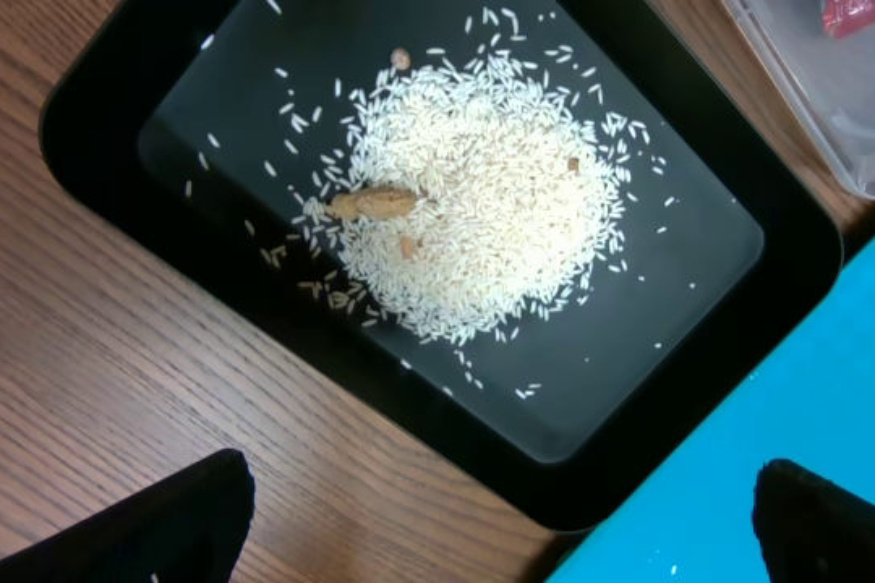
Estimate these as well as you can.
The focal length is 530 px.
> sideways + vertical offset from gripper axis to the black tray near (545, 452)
right by 2.2 centimetres, down by 12.4 centimetres
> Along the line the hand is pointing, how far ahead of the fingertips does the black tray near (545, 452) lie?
~14.0 centimetres
